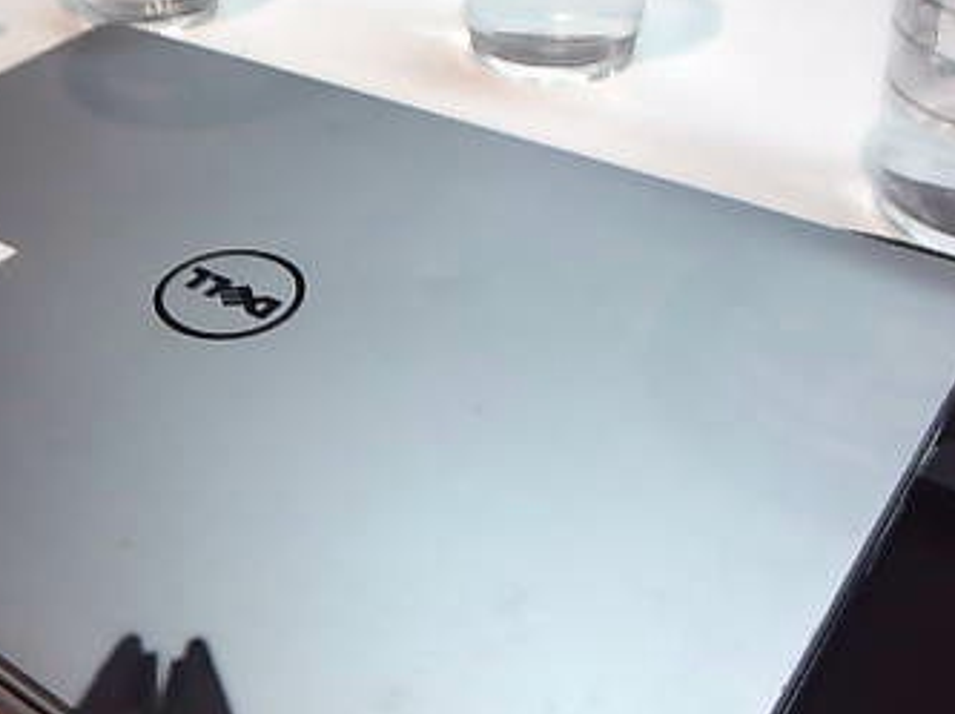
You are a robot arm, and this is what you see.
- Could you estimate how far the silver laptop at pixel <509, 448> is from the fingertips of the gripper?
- 0.200m from the fingertips.
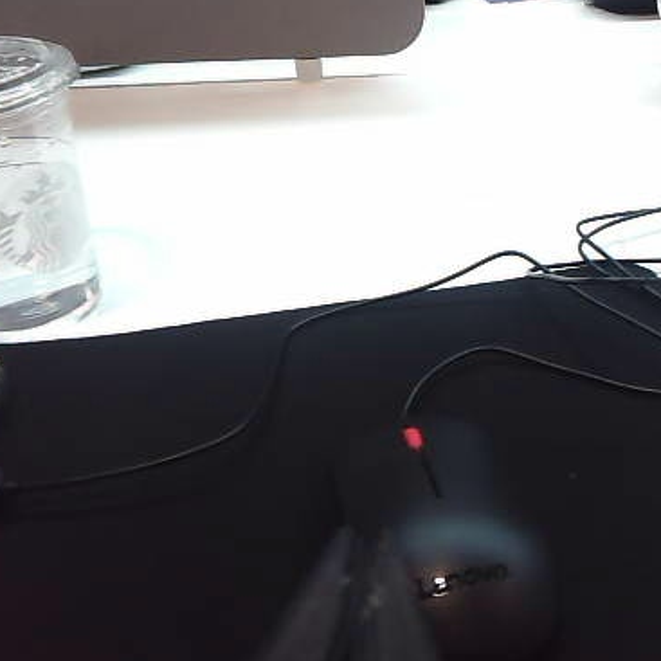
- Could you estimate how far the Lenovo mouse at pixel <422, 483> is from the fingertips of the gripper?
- 0.171m from the fingertips.
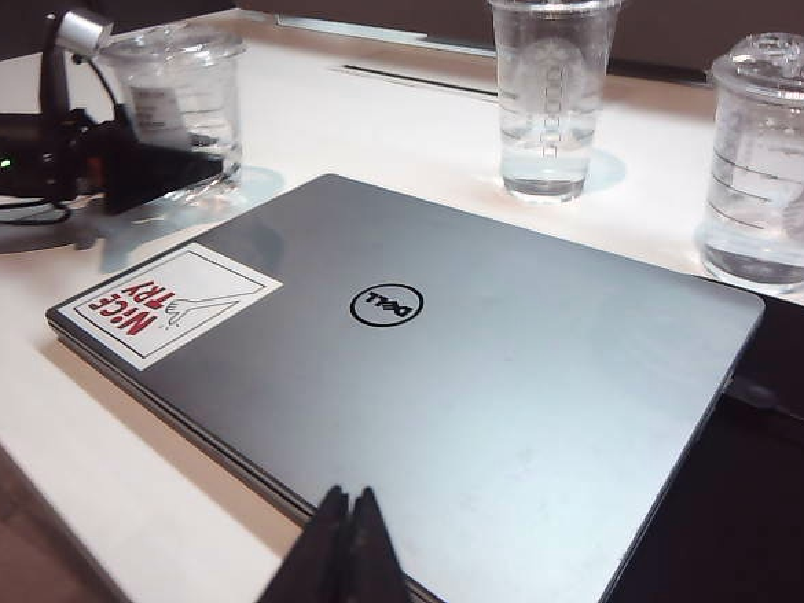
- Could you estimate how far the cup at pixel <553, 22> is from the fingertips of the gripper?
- 0.374m from the fingertips.
